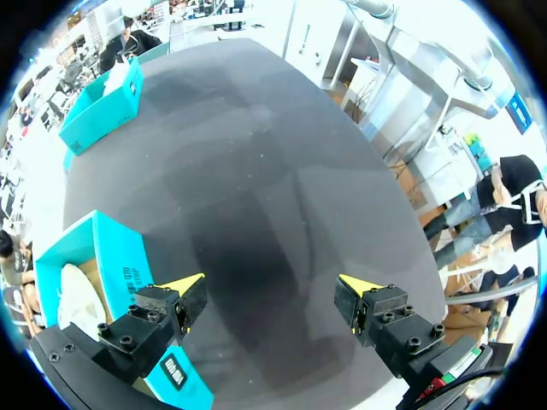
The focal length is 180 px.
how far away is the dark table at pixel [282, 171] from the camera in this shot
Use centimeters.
39 centimeters

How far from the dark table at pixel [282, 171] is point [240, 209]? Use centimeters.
12 centimeters

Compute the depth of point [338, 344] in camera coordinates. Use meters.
0.26 meters

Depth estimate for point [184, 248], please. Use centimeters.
30 centimeters

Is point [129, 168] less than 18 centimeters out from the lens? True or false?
false

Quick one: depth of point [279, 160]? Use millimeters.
396 millimeters

